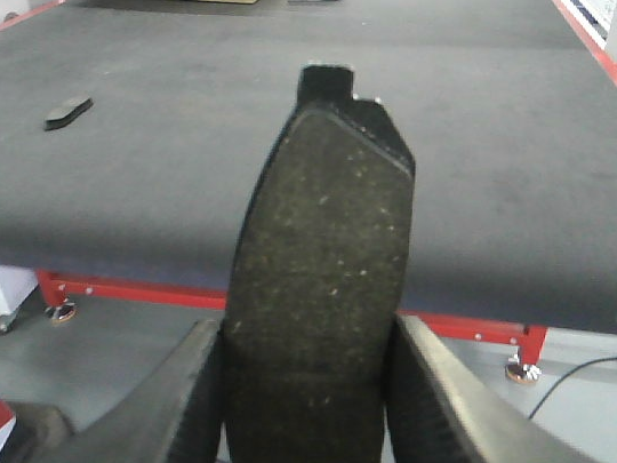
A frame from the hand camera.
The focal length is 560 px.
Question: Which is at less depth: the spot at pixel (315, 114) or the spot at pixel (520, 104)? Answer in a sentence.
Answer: Of the spot at pixel (315, 114) and the spot at pixel (520, 104), nearest the camera position is the spot at pixel (315, 114).

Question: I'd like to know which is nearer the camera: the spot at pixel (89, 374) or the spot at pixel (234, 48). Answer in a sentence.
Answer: Of the spot at pixel (89, 374) and the spot at pixel (234, 48), the one in front from the camera's view is the spot at pixel (234, 48).

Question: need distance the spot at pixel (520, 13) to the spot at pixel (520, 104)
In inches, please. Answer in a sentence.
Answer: The estimated distance from the spot at pixel (520, 104) to the spot at pixel (520, 13) is 22.7 inches.

